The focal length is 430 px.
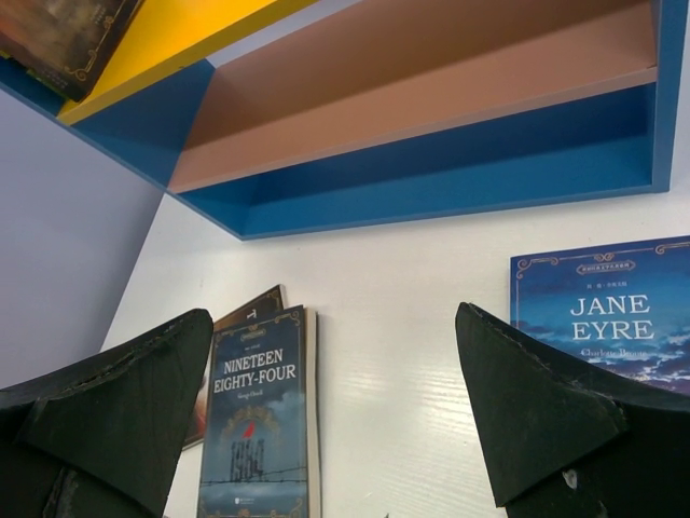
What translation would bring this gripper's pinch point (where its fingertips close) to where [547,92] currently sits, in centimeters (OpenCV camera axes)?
(14.0, -13.3, 13.5)

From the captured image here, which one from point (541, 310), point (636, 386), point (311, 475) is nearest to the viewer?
point (636, 386)

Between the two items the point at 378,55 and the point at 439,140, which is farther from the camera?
the point at 439,140

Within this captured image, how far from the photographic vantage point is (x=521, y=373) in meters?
0.10

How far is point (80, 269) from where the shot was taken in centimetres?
71.1

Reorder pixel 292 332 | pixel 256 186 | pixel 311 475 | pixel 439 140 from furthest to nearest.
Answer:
pixel 256 186, pixel 439 140, pixel 292 332, pixel 311 475

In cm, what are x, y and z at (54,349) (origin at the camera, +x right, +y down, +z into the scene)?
(-46.7, 14.0, 67.3)

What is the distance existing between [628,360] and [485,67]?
0.766 ft

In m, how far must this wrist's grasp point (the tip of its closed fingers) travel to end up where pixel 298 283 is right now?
0.38

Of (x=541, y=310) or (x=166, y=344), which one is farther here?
(x=541, y=310)

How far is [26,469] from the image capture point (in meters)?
0.06

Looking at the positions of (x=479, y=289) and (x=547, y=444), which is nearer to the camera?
(x=547, y=444)

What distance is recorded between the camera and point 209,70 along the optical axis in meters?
0.55

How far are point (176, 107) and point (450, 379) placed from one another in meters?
0.44

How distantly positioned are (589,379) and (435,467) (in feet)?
1.01

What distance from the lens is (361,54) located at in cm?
40.3

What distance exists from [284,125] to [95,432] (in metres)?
0.39

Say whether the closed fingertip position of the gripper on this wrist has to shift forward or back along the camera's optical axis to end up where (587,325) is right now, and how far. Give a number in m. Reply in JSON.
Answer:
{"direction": "forward", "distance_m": 0.162}

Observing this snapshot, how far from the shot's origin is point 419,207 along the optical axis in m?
0.46

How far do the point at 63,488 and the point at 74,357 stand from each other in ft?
2.47

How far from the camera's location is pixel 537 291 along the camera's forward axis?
13.49 inches

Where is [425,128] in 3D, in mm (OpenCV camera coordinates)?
(62, -105, 336)

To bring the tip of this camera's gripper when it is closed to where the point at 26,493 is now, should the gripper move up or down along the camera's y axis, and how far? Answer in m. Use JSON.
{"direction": "down", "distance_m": 0.017}

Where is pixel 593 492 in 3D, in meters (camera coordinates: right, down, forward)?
(0.040, 0.037, 0.068)

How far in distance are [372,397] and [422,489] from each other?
90 mm

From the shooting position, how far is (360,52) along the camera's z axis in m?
0.40

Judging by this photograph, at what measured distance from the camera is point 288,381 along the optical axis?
1.402ft
